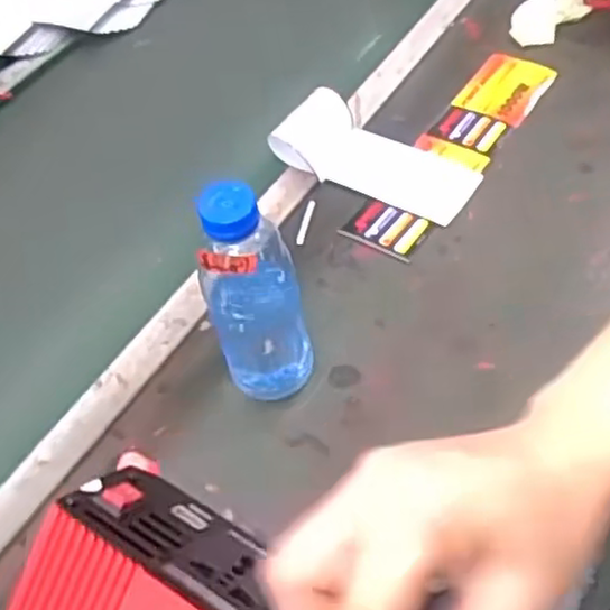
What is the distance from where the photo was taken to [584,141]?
832 mm

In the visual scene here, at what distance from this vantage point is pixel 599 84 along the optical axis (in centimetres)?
88.0

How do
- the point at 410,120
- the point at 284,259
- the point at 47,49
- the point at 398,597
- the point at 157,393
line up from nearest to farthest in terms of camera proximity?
the point at 398,597 < the point at 284,259 < the point at 157,393 < the point at 410,120 < the point at 47,49

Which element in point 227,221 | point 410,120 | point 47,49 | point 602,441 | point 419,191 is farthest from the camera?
point 47,49

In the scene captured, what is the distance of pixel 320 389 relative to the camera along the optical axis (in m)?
0.691

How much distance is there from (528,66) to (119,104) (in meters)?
0.501

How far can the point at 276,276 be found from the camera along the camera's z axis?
0.629 metres

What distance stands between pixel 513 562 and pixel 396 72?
76.3cm

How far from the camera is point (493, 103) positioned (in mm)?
867

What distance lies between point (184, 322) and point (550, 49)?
1.773 feet

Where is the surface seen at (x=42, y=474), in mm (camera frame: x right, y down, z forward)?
(-207, 133, 658)

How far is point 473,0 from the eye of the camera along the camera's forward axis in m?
0.979

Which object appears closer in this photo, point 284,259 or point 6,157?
point 284,259

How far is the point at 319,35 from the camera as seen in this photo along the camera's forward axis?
1135 mm

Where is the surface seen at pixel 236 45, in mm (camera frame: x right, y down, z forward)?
(-93, -352, 1076)

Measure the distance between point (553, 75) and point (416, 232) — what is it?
284 millimetres

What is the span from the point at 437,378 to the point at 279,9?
2.220 feet

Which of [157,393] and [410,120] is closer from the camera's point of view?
[157,393]

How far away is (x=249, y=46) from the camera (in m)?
1.087

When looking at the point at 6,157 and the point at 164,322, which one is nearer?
the point at 164,322

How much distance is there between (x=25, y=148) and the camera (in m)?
0.942

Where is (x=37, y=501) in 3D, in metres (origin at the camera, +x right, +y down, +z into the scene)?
(-0.206, 0.151, 0.646)

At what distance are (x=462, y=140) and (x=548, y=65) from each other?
0.535 feet
